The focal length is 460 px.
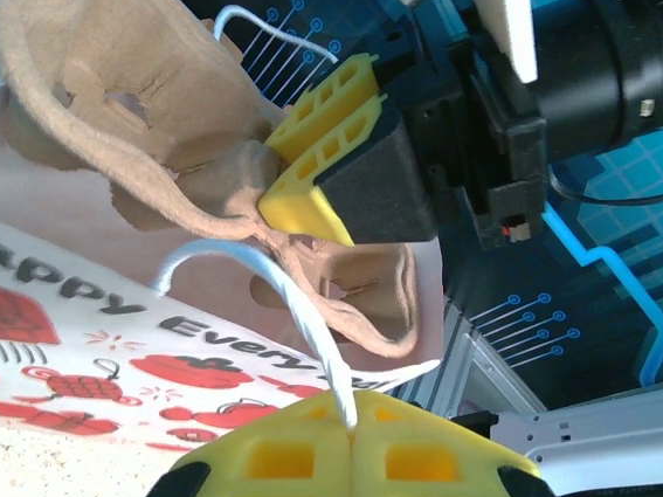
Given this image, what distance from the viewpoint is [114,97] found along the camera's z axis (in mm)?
191

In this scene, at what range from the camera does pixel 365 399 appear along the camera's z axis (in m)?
0.08

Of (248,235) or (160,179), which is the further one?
(248,235)

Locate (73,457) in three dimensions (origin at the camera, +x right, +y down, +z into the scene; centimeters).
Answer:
(-18.5, 15.0, 32.9)

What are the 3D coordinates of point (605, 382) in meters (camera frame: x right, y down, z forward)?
(0.418, 0.206, 0.677)

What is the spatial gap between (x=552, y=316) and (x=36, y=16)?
0.69 meters

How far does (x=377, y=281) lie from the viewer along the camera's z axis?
9.20 inches

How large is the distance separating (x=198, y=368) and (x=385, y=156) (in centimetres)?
13.1

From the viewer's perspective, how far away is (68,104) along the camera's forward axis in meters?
0.17

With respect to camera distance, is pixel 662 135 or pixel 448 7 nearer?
pixel 448 7

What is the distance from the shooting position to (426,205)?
17.0 cm

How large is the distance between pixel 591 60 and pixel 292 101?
0.57 metres

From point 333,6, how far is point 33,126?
0.53 m

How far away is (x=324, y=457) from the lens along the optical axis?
6.4cm

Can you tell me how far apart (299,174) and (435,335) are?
0.10 meters

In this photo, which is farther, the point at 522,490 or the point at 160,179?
the point at 160,179

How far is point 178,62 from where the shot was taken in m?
0.19

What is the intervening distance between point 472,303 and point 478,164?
59.4 centimetres

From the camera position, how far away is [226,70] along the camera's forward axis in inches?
7.79

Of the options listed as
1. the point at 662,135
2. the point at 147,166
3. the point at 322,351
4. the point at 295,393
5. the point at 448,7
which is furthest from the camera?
the point at 662,135

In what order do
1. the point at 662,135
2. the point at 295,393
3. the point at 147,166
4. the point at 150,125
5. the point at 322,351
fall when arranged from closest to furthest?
1. the point at 322,351
2. the point at 147,166
3. the point at 150,125
4. the point at 295,393
5. the point at 662,135

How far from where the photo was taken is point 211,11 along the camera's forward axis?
2.160 feet

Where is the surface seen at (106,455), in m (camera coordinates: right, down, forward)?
(-0.168, 0.155, 0.343)
